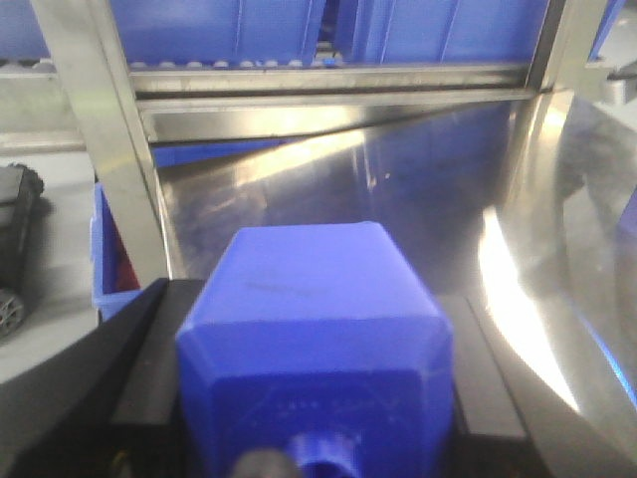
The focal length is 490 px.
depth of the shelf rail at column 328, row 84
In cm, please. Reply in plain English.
The estimated depth of the shelf rail at column 328, row 84 from the camera is 65.1 cm.
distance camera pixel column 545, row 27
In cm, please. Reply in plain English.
In this image, the depth of pixel column 545, row 27 is roughly 67.7 cm.
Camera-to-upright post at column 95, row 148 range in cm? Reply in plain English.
The upright post at column 95, row 148 appears at a camera distance of 53.7 cm.
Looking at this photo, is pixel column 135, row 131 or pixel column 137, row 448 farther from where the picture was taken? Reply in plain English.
Of the pair pixel column 135, row 131 and pixel column 137, row 448, the one farther out is pixel column 135, row 131.
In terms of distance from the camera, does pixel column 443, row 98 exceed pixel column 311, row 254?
yep
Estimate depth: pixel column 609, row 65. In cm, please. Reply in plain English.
Pixel column 609, row 65 appears at a camera distance of 78.0 cm.
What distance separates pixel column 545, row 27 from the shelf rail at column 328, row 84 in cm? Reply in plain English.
The vector from pixel column 545, row 27 to the shelf rail at column 328, row 84 has a length of 31.0 cm.
